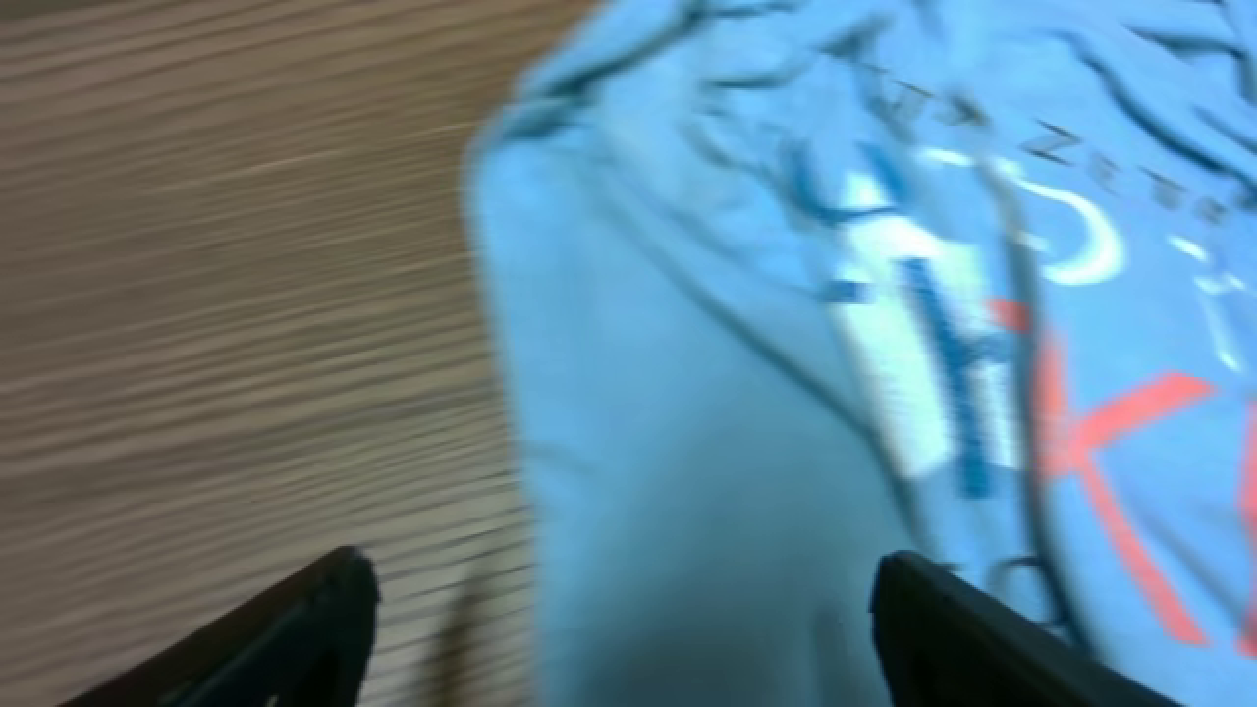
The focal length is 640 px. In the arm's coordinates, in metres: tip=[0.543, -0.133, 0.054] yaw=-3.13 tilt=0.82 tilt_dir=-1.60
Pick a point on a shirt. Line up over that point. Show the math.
Shirt: pixel (788, 393)
Spot straight below the gripper: (613, 595)
Offset right in the picture ≈ 0.042 m
Offset up in the picture ≈ 0.047 m
Picture right, in the arm's axes = (cos(yaw), sin(yaw)) = (cos(-3.13), sin(-3.13)) = (-1.000, -0.012)
Picture up, in the arm's axes = (-sin(yaw), cos(yaw)) = (0.012, -1.000)
Move = offset right × picture right + offset up × picture up = 0.042 × (-1.000, -0.012) + 0.047 × (0.012, -1.000) = (-0.041, -0.048) m
New position = tip + move = (0.543, -0.133) + (-0.041, -0.048) = (0.502, -0.181) m
Distance to move = √((-0.041)² + (-0.048)²) = 0.063 m
Lined up before moving (within 0.02 m)? 0.063 ≥ 0.02, so no
